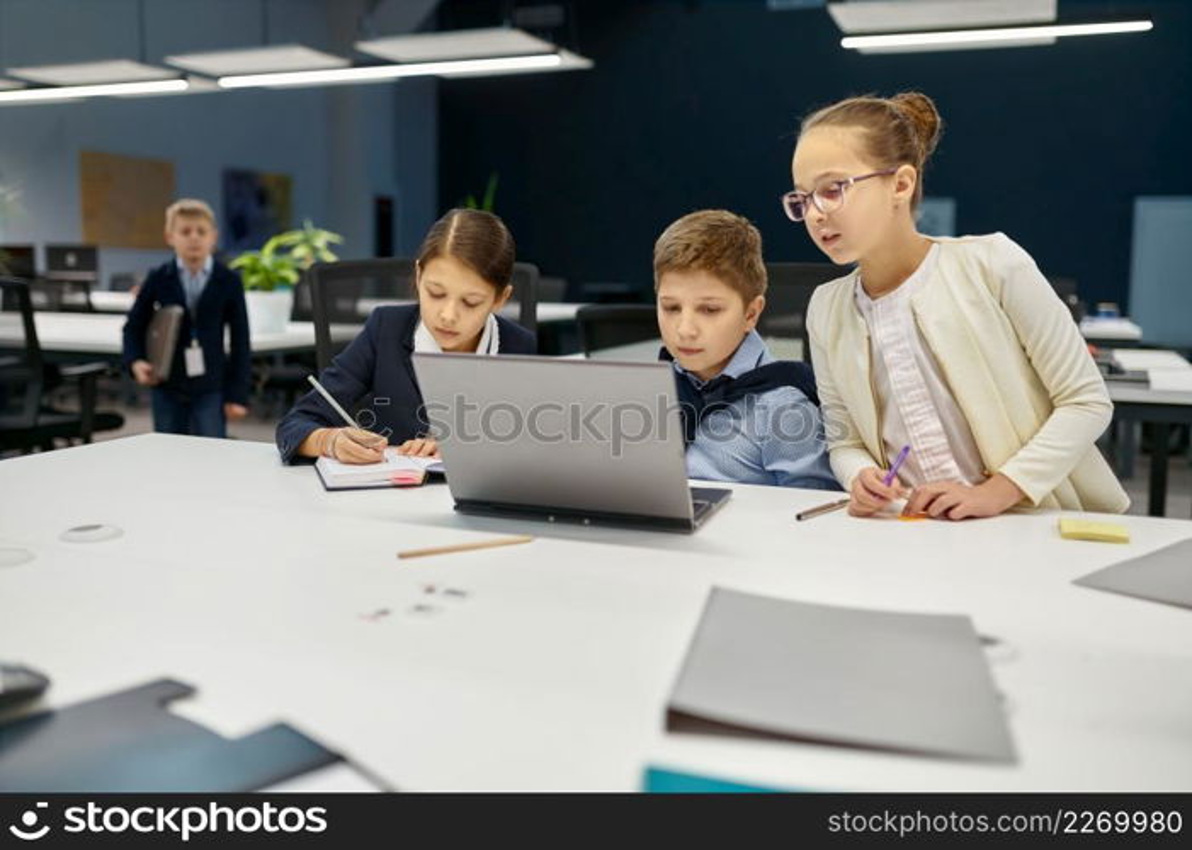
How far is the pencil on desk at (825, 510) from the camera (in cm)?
121.7
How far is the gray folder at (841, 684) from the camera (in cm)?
68.1
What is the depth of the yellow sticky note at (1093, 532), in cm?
110.0
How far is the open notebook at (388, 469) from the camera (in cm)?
135.5
